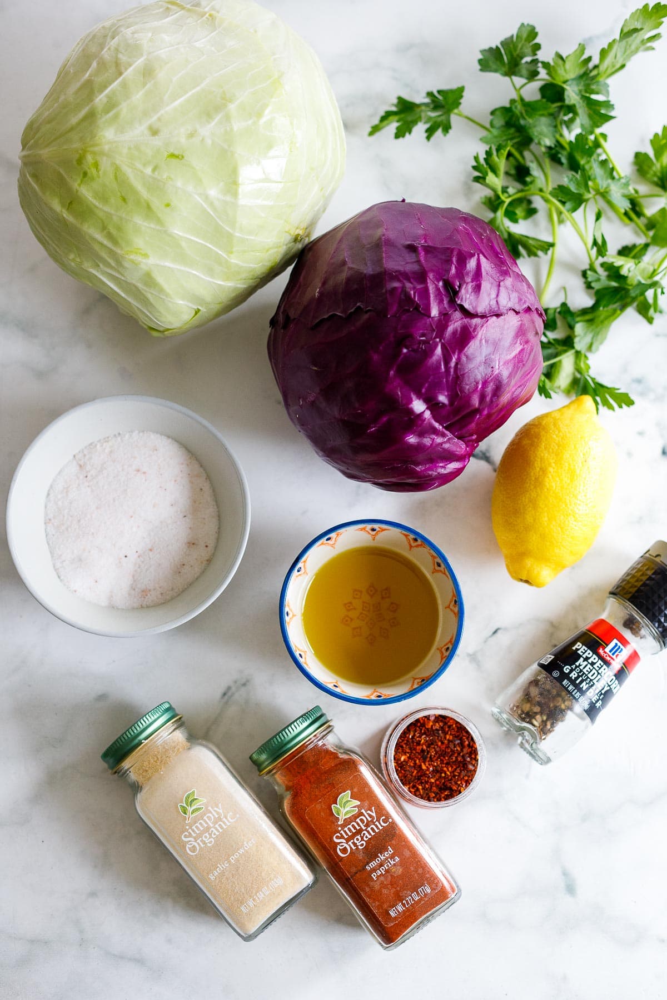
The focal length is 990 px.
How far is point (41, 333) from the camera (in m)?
0.489
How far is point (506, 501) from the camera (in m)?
0.469
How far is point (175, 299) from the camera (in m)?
0.411
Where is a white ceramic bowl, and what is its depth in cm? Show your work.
Location: (95, 430)
Opposite edges: (13, 556), (237, 462)
Size in pixels = √((237 - 13)² + (556 - 462)²) = 243 px
True size ≈ 11.2 cm
Depth = focal length · true size / size in pixels = 990 · 11.2 / 243 = 45.6 cm
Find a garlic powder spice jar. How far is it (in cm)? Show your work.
Location: (210, 821)
Opposite edges: (132, 725), (282, 911)
Size in pixels = √((282 - 132)² + (911 - 725)²) = 239 px
True size ≈ 10.7 cm
Depth = focal length · true size / size in pixels = 990 · 10.7 / 239 = 44.3 cm
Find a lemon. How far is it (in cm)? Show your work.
Location: (553, 492)
Opposite edges: (523, 582), (583, 396)
Size in pixels = √((583 - 523)² + (582 - 396)²) = 195 px
True size ≈ 9.1 cm
Depth = focal length · true size / size in pixels = 990 · 9.1 / 195 = 46.2 cm
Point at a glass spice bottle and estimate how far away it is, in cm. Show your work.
Location: (356, 829)
Opposite edges: (282, 729), (424, 923)
Size in pixels = √((424 - 282)² + (923 - 729)²) = 240 px
True size ≈ 10.9 cm
Depth = focal length · true size / size in pixels = 990 · 10.9 / 240 = 45.0 cm
